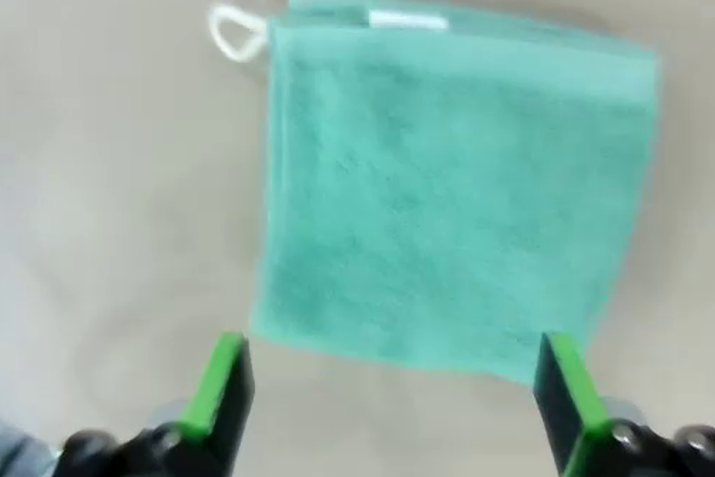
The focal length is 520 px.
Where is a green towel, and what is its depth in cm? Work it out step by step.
Pixel: (453, 201)
Edges: (266, 162), (636, 215)
Span in pixels = √((636 - 266)² + (215 - 162)²) = 374 px
Real span ≈ 18.7 cm
Depth = focal length × real span / span in pixels = 520 × 18.7 / 374 = 26.0 cm
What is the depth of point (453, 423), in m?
0.301
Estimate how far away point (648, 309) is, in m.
0.251
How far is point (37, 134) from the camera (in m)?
0.301
